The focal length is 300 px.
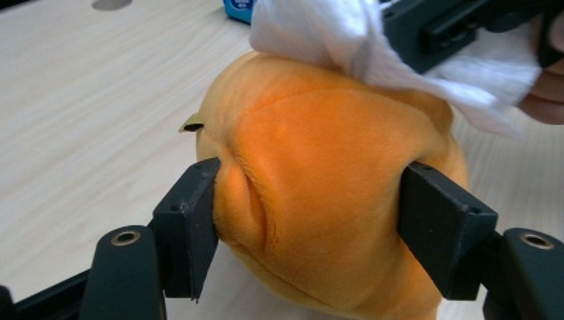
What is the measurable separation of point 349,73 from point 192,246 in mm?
67

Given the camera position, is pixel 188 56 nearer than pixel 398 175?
No

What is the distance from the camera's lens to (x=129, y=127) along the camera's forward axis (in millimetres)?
243

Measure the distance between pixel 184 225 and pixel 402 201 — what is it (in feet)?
0.203

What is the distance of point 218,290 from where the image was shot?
0.536ft

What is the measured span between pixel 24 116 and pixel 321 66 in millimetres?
280

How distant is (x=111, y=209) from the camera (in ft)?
0.636

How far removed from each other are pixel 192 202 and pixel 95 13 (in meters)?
0.414

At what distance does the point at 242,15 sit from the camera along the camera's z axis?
0.341m

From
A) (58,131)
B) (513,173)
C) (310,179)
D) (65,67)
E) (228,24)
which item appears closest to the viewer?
(310,179)

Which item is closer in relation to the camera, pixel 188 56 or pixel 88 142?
pixel 88 142

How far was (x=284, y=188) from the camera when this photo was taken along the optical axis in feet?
0.267

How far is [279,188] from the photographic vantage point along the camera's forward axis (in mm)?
82

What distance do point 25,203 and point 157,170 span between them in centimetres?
8.5

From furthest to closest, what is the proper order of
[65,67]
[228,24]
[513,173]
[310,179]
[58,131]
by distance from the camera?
[228,24] > [65,67] > [58,131] > [513,173] > [310,179]

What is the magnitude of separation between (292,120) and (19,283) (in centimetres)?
18.6

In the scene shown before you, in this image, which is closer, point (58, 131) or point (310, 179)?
point (310, 179)

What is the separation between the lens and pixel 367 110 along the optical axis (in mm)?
82

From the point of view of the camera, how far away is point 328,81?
8.4 centimetres

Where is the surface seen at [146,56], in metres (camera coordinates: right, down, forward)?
(-0.141, -0.107, 0.307)

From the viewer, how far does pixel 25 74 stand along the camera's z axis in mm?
286

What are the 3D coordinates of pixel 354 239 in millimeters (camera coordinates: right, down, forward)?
(20, 22, 84)

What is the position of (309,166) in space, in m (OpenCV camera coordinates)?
(0.007, 0.002, 0.081)
